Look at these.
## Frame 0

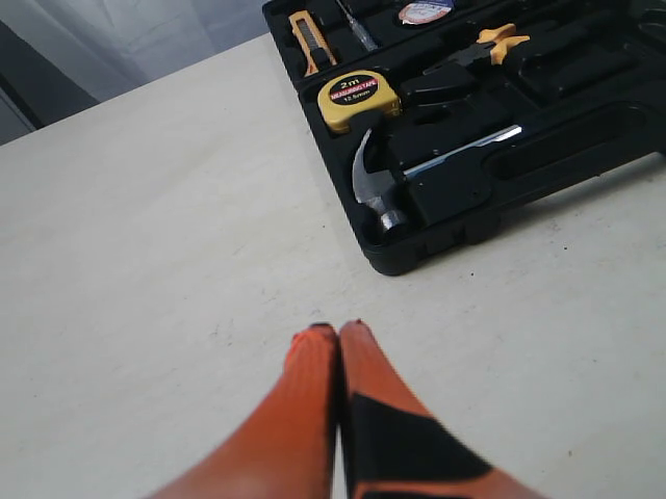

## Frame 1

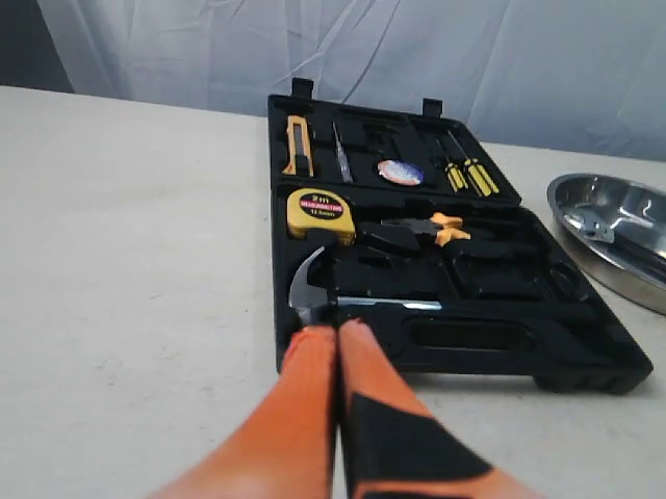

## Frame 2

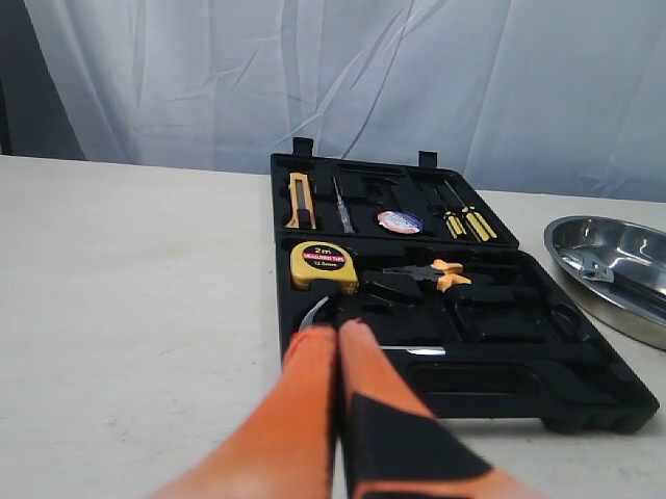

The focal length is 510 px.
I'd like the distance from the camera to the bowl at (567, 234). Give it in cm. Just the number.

62.1

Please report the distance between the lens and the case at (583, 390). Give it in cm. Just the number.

36.8

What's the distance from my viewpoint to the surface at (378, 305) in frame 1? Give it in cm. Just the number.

36.0

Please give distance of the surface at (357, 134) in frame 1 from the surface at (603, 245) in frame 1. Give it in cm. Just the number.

30.3

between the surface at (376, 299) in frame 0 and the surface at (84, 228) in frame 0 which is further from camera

surface at (84, 228) in frame 0

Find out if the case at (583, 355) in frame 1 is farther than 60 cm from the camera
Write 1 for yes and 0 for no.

0

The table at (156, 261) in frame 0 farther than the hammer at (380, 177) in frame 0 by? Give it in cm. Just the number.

6.0

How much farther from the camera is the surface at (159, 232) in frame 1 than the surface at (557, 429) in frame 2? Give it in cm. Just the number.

5.9

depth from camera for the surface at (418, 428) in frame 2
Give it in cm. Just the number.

7.4

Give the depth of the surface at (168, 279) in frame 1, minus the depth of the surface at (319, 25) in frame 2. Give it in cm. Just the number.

-29.6

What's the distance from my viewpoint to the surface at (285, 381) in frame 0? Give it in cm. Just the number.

8.9

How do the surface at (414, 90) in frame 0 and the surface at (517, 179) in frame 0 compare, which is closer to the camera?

surface at (517, 179) in frame 0

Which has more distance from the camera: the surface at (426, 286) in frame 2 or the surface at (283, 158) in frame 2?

surface at (283, 158) in frame 2

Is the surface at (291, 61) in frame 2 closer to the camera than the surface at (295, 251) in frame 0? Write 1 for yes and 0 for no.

0

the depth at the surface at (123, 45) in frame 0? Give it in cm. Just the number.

67.8

